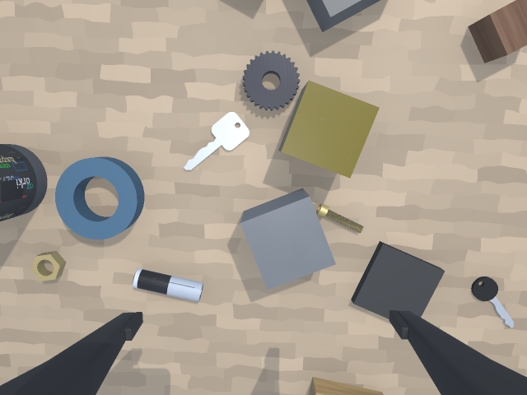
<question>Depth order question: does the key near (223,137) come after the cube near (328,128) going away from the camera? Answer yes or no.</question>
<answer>Yes.</answer>
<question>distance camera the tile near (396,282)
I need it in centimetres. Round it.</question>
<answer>31 cm.</answer>
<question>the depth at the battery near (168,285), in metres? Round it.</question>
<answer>0.30 m.</answer>
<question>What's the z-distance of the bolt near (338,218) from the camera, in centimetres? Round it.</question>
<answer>30 cm.</answer>
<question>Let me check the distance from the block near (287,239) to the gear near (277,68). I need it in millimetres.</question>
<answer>116 mm.</answer>
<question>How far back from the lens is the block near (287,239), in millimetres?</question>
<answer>265 mm.</answer>
